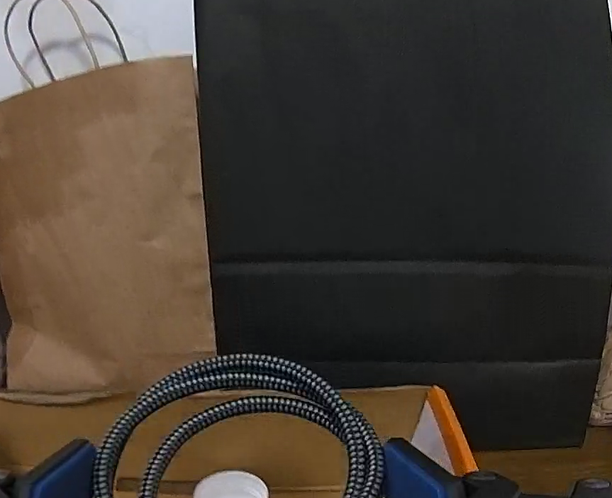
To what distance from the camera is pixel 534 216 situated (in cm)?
29.0

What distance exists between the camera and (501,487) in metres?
0.086

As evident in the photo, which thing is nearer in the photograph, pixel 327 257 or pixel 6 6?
pixel 327 257

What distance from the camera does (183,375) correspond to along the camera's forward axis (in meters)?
0.157

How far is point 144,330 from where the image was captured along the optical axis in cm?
37.2

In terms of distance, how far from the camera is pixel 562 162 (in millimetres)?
280

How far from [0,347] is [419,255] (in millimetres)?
377

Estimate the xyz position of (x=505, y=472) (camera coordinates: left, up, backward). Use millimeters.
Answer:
(-131, -137, -299)

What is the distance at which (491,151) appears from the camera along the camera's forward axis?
0.940 ft

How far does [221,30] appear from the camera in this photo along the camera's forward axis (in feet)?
0.951

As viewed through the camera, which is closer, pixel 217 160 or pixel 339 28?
pixel 339 28

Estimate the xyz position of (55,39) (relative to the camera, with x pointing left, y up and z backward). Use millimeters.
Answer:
(211, 192, -402)

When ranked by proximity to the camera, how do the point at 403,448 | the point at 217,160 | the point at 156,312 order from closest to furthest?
1. the point at 403,448
2. the point at 217,160
3. the point at 156,312

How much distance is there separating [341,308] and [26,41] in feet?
1.189

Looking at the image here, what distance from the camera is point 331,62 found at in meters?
0.288

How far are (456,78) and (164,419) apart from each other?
25.3cm

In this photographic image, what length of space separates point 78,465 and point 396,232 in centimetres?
23.1

